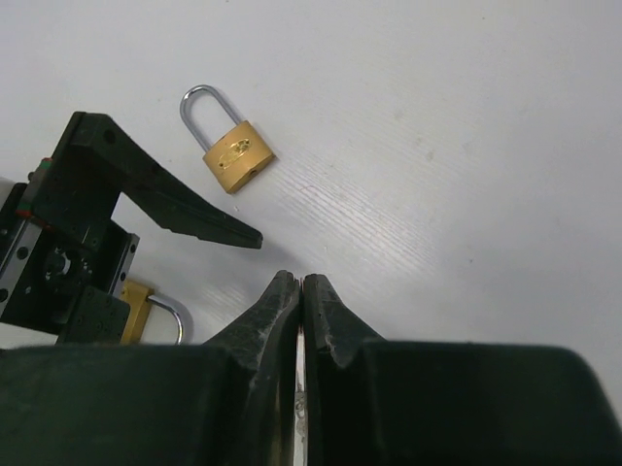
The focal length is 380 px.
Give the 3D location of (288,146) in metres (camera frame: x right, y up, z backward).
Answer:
(-0.019, 0.078, -0.355)

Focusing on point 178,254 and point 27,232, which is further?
point 178,254

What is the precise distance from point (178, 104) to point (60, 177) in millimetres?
228

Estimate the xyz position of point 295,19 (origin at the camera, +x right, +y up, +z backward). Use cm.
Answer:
(-1.2, 20.5, -37.0)

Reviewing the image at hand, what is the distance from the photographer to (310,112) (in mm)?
354

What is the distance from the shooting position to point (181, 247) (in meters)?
0.37

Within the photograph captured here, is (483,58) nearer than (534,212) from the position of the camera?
No

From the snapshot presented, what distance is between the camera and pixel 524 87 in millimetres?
313

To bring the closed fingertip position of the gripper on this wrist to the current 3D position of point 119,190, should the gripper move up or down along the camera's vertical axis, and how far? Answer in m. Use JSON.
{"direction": "up", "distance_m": 0.042}

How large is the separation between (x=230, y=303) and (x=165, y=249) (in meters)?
0.09

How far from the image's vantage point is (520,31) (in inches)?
12.57

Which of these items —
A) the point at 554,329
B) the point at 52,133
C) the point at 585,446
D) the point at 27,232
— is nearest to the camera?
the point at 585,446

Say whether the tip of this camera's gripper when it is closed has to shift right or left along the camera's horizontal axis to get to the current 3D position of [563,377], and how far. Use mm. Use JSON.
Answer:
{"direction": "right", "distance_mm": 24}

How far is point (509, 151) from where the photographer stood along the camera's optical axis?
0.31 m

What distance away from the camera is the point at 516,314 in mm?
294

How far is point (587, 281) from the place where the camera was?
0.29 m

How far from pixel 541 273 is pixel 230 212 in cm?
26.8

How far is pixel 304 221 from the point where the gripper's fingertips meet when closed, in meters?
0.20

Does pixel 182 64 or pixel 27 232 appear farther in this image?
pixel 182 64

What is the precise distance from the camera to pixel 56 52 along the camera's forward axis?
436 mm

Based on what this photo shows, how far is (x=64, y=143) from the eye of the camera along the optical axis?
0.610ft

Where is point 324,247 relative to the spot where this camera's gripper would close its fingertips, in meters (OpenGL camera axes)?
(0.016, 0.004, -0.187)

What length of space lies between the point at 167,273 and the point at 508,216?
0.31m

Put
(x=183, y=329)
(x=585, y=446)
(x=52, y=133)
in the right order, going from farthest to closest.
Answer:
(x=52, y=133)
(x=183, y=329)
(x=585, y=446)

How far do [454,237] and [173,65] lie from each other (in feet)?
1.07

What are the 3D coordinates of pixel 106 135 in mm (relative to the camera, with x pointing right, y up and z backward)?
(-104, 49, -195)
